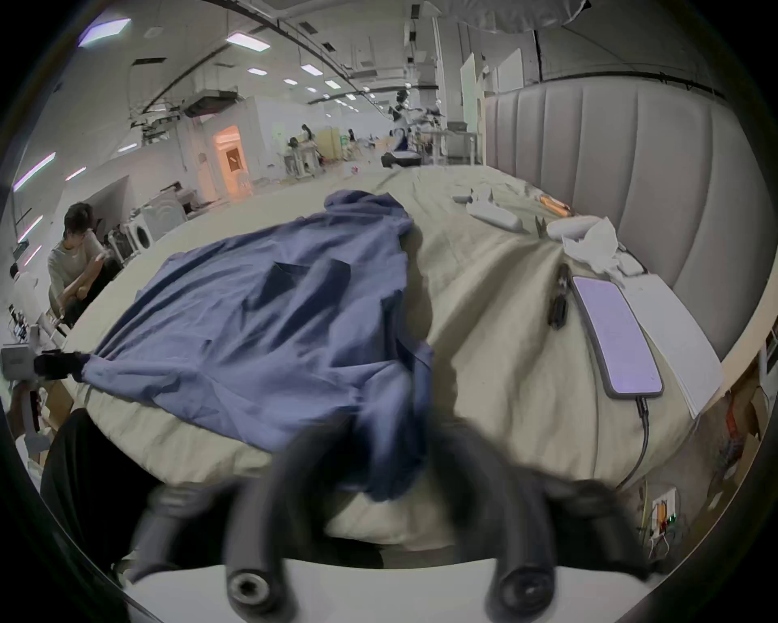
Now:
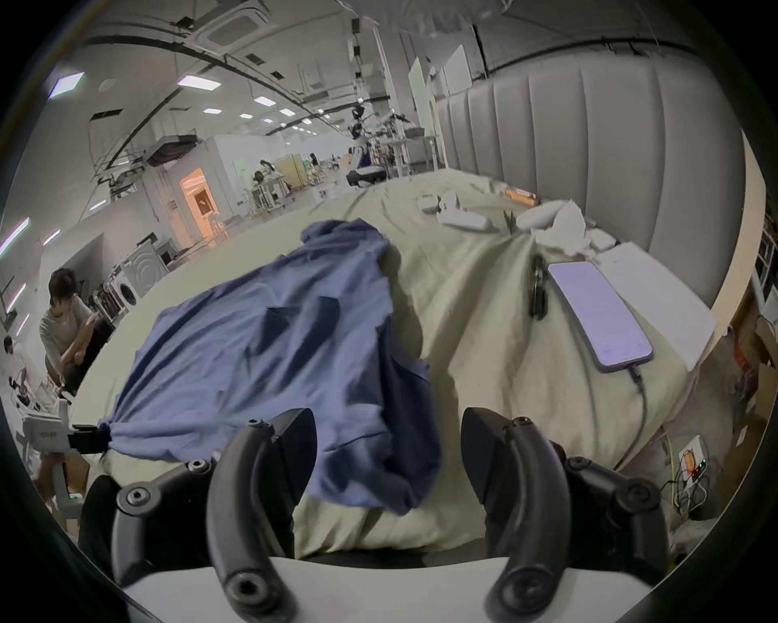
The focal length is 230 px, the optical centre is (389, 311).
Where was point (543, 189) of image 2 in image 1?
[578, 203]
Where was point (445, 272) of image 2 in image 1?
[466, 261]
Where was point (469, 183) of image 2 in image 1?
[504, 183]
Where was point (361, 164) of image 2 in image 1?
[399, 148]
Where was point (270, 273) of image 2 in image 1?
[285, 232]
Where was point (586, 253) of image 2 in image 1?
[612, 274]
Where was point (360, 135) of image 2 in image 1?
[401, 117]
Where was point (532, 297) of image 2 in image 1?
[552, 305]
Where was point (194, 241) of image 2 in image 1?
[218, 196]
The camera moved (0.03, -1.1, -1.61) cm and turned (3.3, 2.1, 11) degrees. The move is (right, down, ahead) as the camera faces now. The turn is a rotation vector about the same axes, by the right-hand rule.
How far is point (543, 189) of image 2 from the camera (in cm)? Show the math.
In image 1: (578, 203)
Lens distortion: too large to triangulate
Depth by eye ≈ 42.2 cm
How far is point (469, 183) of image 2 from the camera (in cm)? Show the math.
In image 1: (504, 183)
Lens distortion: too large to triangulate
Depth by eye ≈ 62.7 cm
